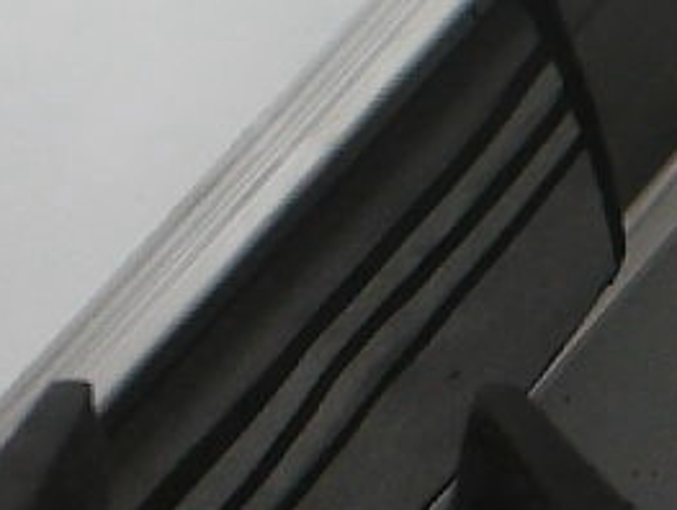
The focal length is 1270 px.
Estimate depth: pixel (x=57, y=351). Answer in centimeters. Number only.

28.7

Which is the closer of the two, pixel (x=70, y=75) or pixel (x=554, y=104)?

pixel (x=70, y=75)

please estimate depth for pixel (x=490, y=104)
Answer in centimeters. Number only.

43.4

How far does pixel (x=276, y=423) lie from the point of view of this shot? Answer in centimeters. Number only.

45.2

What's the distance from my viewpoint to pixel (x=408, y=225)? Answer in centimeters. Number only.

43.9

